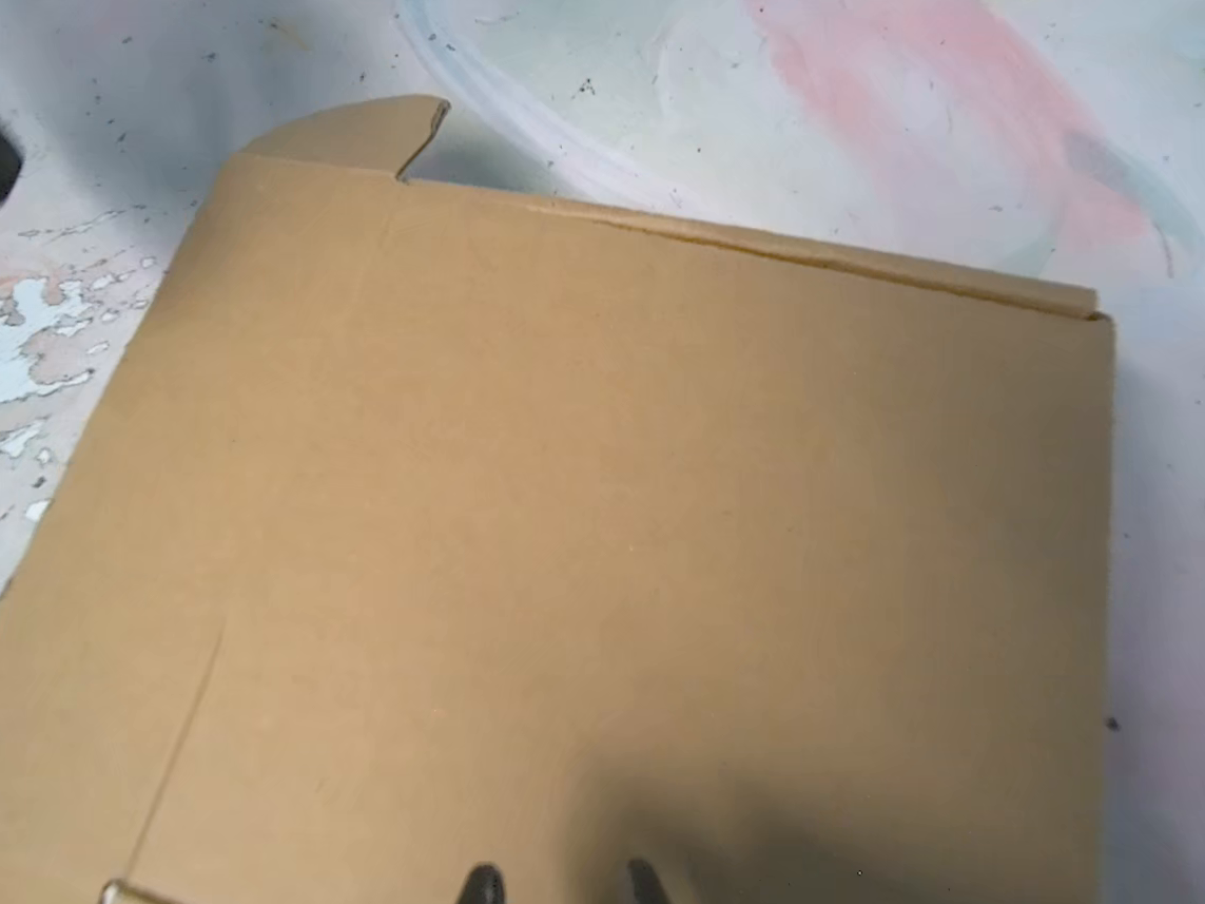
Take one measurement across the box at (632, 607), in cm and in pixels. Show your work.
Real span ≈ 20.5 cm
Edge pixels: (7, 590), (1104, 621)
Apparent span = √((1104 − 7)² + (621 − 590)²) = 1097 px
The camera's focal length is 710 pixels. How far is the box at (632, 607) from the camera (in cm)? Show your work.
Distance from the camera = focal length × real span / apparent span = 710 × 20.5 / 1097 = 13.3 cm
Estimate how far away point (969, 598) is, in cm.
12.4
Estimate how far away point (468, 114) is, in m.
0.247
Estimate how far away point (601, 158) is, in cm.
23.5
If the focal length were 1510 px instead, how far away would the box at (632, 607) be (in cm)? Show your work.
Distance from the camera = focal length × real span / apparent span = 1510 × 20.5 / 1097 = 28.2 cm
